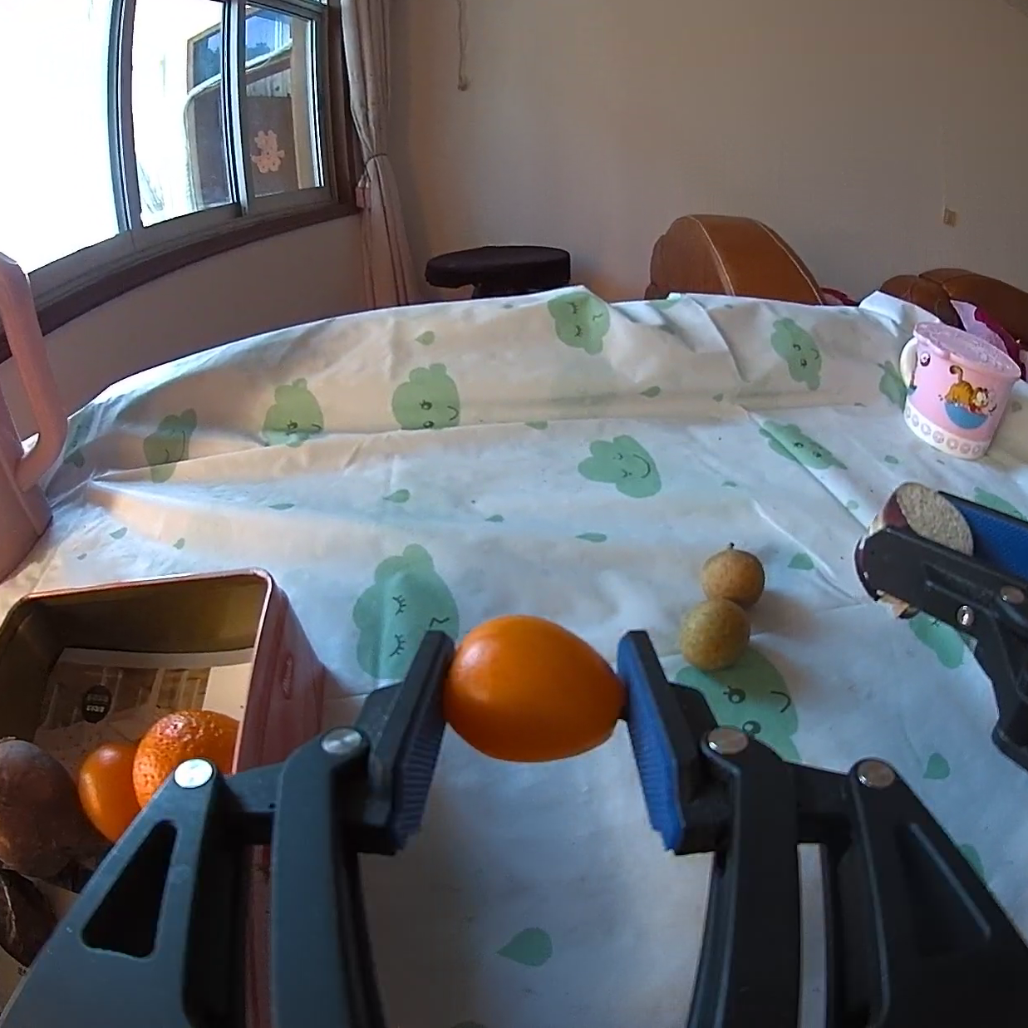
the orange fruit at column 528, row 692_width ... 0.04 metres
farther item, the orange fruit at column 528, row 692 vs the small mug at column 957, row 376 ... the small mug
